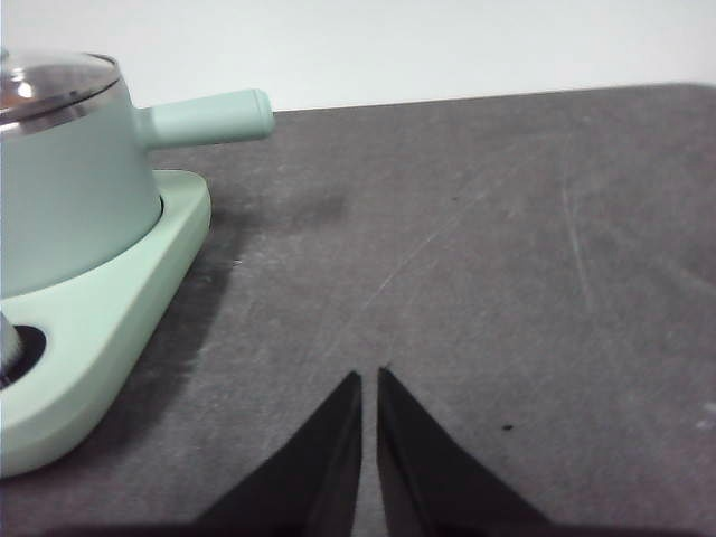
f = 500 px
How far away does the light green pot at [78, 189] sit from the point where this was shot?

The camera is 10.4 inches from the light green pot at [78, 189].

